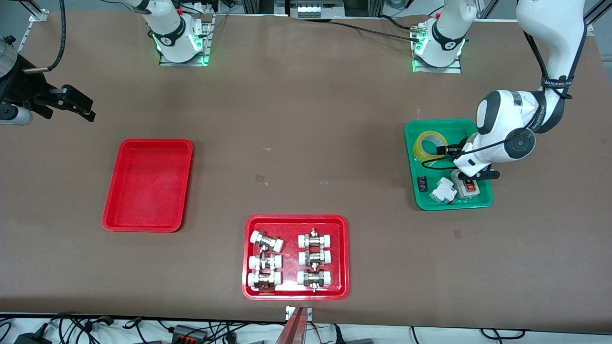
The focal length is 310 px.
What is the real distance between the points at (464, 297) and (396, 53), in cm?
94.4
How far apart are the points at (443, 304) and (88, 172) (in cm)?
129.0
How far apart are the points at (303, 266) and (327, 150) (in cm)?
42.0
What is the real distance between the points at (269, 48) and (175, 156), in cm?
57.9
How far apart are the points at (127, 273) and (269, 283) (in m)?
0.464
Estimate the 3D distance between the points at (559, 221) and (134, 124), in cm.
155.8
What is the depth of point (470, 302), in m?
0.978
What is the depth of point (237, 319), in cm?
96.6
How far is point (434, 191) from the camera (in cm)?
106.0
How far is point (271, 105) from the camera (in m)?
1.210
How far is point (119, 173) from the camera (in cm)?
110.4
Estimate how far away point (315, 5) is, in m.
2.216
